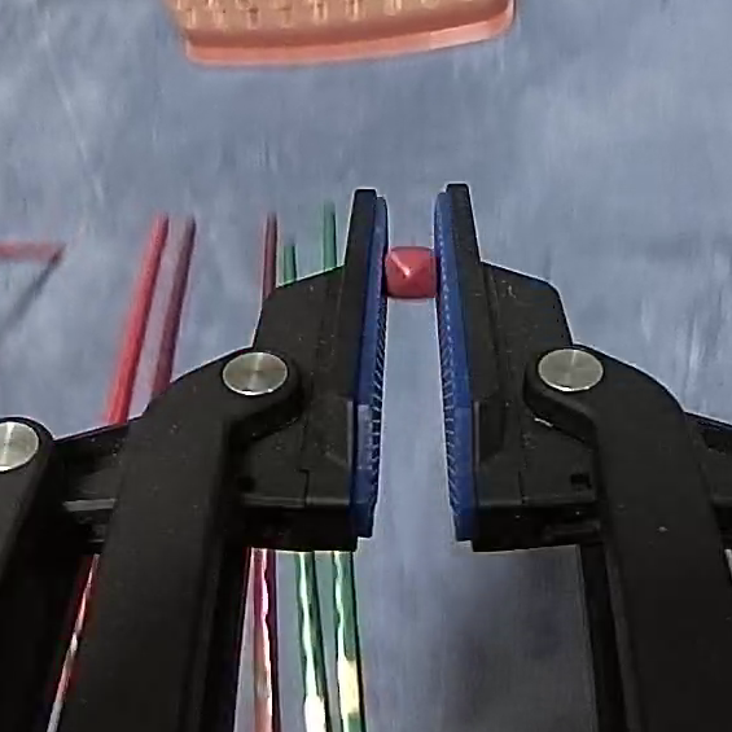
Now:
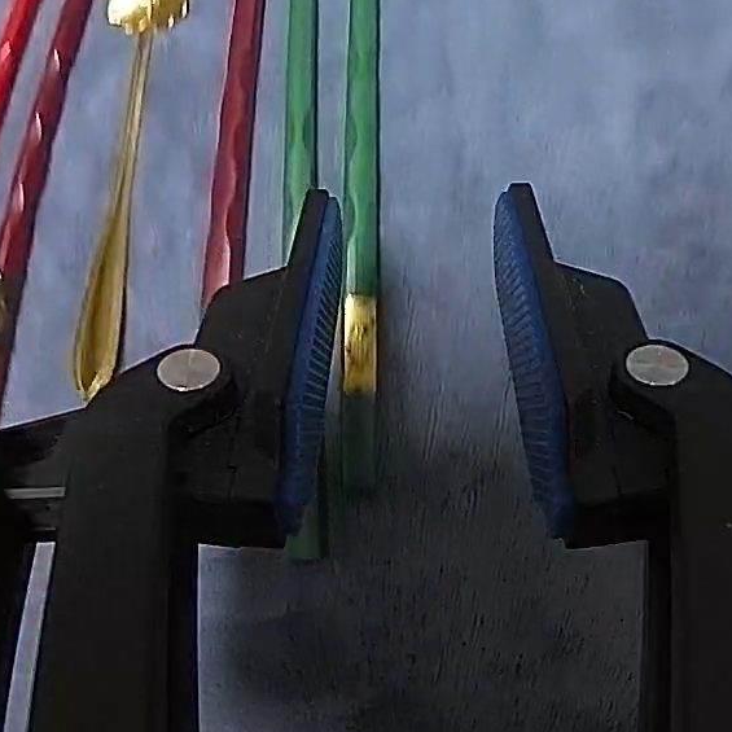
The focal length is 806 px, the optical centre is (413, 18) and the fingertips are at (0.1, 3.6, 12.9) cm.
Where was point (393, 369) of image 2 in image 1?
[371, 697]
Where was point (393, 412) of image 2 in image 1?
[372, 721]
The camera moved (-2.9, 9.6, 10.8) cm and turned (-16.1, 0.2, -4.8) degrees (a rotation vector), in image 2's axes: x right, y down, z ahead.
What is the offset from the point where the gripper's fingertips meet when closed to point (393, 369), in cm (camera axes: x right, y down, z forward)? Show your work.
Match in image 1: (371, 697)
Lens distortion: too large to triangulate
Depth by eye ≈ 15.3 cm
Right of the camera ≈ -0.4 cm
Down from the camera ≈ 7.2 cm
From the fingertips = (right, down, depth) − fingertips = (-0.4, 7.2, 15.3) − (0.1, 3.6, 12.9) = (-0.5, 3.6, 2.4) cm
Would closing now pinch that exact spot? no
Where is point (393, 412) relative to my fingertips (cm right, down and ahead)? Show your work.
Match in image 1: (372, 721)
Lens distortion: too large to triangulate
Depth by eye ≈ 14.8 cm
Right of the camera ≈ -0.4 cm
Down from the camera ≈ 7.9 cm
From the fingertips = (right, down, depth) − fingertips = (-0.4, 7.9, 14.8) − (0.1, 3.6, 12.9) = (-0.5, 4.3, 1.9) cm
Would closing now pinch that exact spot? no
